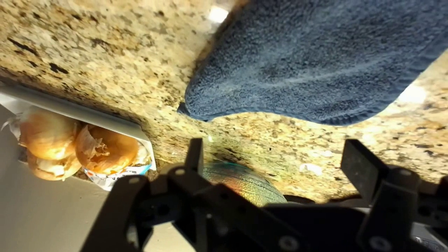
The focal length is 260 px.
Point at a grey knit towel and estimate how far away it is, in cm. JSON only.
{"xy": [315, 60], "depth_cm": 19.5}
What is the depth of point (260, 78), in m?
0.230
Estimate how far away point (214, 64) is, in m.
0.227
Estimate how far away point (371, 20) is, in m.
0.158
